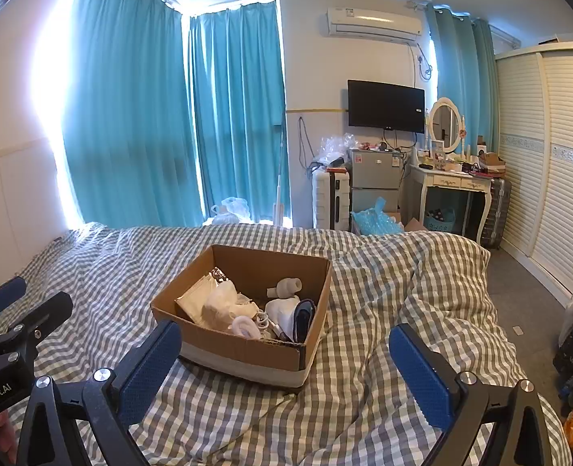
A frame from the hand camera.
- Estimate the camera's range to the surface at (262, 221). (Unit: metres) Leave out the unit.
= 2.54
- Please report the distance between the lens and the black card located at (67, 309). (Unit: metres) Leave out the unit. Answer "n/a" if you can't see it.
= n/a
